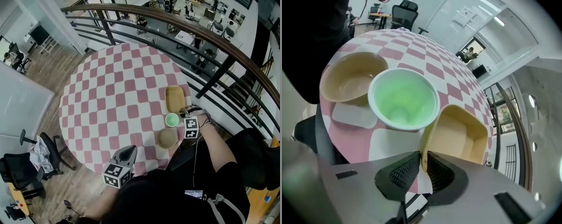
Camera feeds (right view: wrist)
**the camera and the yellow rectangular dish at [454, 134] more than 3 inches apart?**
yep

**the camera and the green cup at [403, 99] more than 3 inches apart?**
yep

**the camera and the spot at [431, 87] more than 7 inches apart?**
nope

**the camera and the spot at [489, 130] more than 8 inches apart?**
yep

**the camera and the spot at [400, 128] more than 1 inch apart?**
yep

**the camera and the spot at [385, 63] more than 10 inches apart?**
nope

